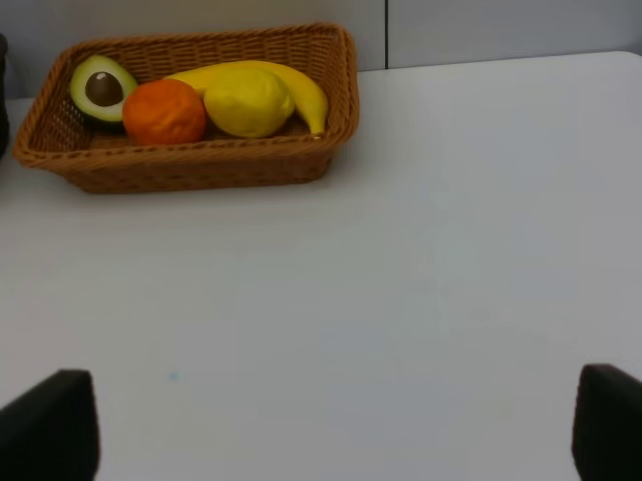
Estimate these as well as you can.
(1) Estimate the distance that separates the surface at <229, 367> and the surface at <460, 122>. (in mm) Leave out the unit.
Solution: 335
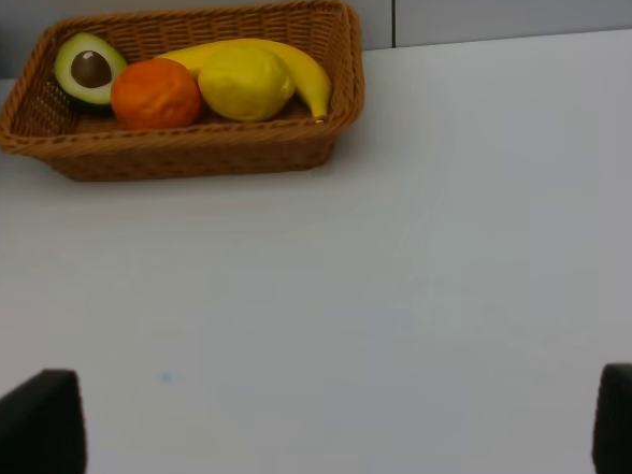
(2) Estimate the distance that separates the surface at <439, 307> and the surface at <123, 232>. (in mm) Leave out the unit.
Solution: 259
